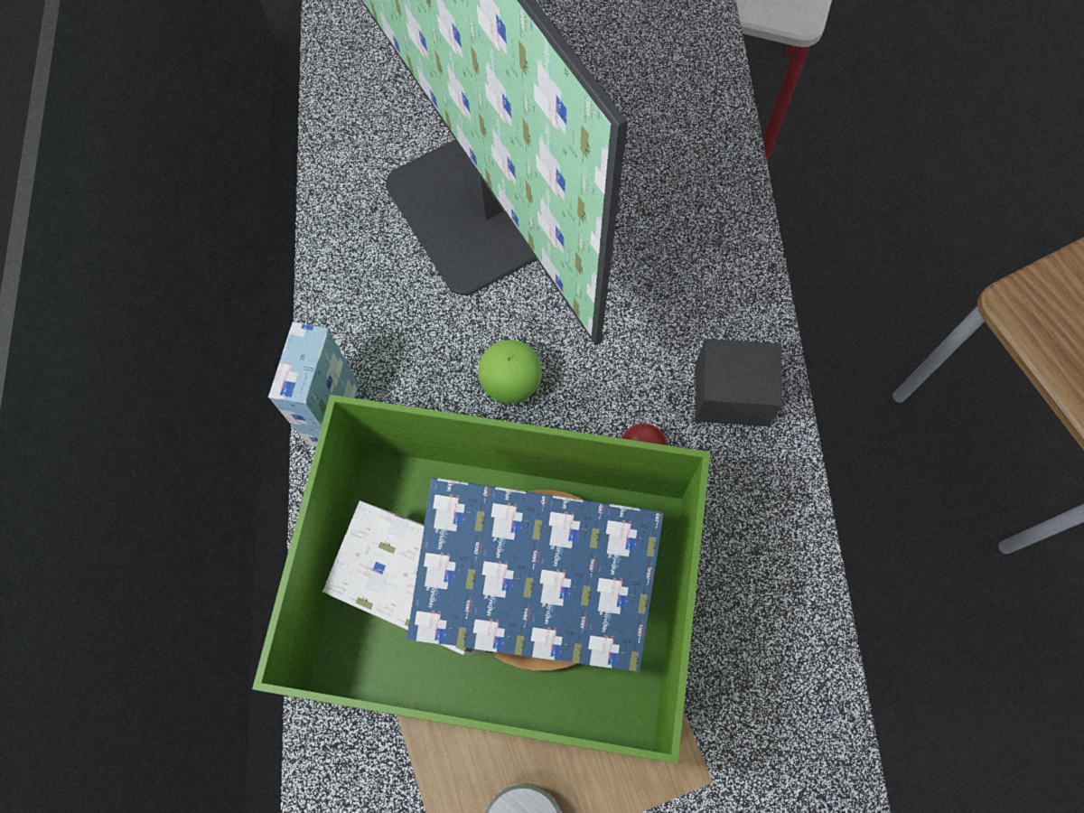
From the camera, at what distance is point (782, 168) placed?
7.287ft

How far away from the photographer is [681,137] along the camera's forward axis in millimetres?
1265

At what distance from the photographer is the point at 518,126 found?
0.846 m

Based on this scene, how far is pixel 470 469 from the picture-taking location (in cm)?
109.6

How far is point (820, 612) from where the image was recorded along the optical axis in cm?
103.5

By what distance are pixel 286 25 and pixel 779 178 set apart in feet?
4.412

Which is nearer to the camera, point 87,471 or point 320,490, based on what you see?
point 320,490

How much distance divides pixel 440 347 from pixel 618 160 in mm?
521

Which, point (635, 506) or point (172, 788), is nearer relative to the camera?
point (635, 506)

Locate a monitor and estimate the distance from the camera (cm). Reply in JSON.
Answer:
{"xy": [514, 145], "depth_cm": 88.9}

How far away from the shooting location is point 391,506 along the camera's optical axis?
1.081 meters

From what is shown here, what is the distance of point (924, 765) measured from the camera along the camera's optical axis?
1742 mm

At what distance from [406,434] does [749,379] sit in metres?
0.401

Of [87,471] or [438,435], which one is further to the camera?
[87,471]

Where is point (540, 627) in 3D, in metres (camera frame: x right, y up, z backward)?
(-0.001, -0.219, -0.896)

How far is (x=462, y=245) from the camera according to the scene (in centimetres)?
119.7

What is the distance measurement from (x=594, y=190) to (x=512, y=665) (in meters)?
0.529

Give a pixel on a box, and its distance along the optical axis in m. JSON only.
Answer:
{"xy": [738, 382], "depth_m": 1.054}

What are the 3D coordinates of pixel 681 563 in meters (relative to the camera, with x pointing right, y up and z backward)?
(0.150, -0.169, -0.976)
